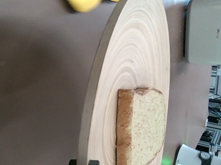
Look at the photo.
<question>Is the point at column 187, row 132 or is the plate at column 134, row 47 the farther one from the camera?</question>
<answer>point at column 187, row 132</answer>
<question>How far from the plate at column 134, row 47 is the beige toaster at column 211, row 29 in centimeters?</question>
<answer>64.9</answer>
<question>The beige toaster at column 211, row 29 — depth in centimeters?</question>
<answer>79.1</answer>
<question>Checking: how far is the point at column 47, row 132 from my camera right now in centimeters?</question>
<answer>32.5</answer>
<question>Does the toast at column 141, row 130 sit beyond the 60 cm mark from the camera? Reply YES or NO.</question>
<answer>NO</answer>
